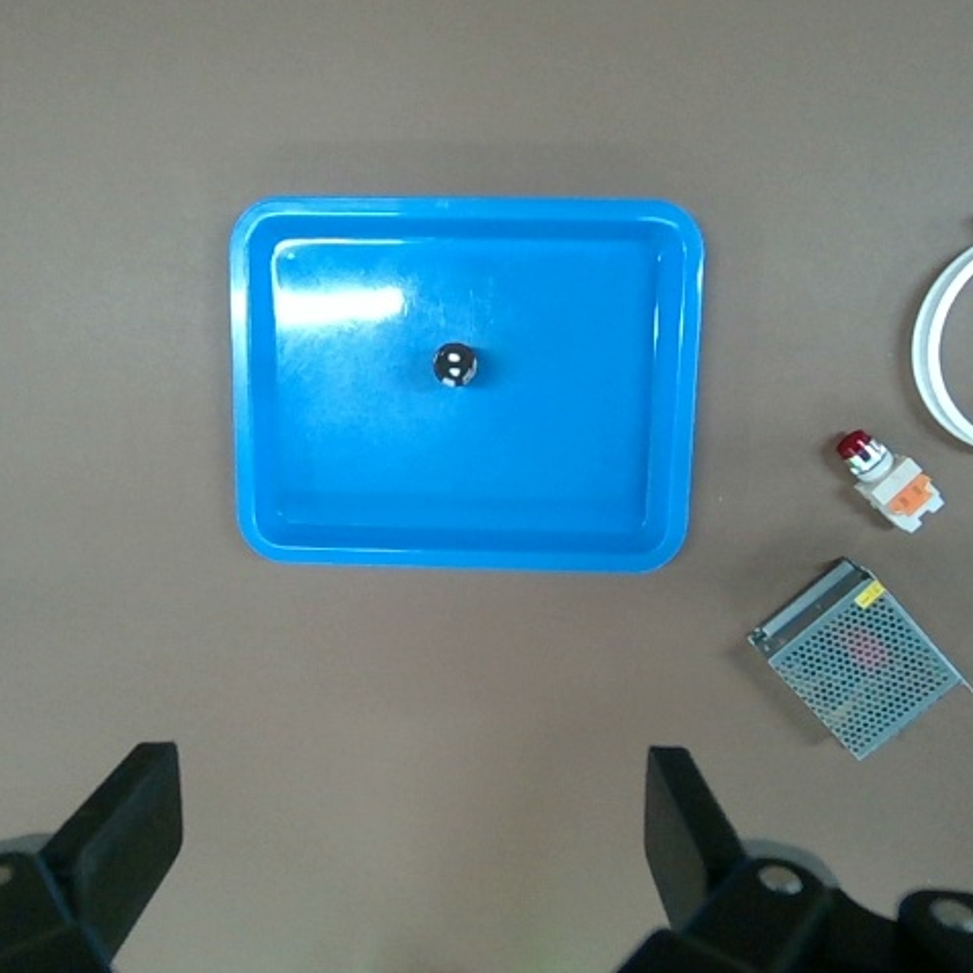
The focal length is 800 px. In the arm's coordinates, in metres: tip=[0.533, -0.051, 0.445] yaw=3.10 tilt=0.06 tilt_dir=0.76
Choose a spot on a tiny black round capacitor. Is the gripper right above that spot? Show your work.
Tiny black round capacitor: at (452, 360)
Where the gripper would land: (472, 496)
Error right in the image ≈ -0.010 m
Error up in the image ≈ 0.101 m
Image right, in the arm's axes = (cos(yaw), sin(yaw)) = (cos(3.10), sin(3.10)) = (-0.999, 0.042)
Image up, in the arm's axes = (-sin(yaw), cos(yaw)) = (-0.042, -0.999)
Move = error right * image right + error up * image up = -0.010 * (-0.999, 0.042) + 0.101 * (-0.042, -0.999) = (0.006, -0.101) m
Target = tip + move = (0.533, -0.051) + (0.006, -0.101) = (0.539, -0.152) m
Distance to move = sqrt(0.006^2 + (-0.101)^2) = 0.101 m
Lined up (within 0.02 m)? 0.101 >= 0.02, so no
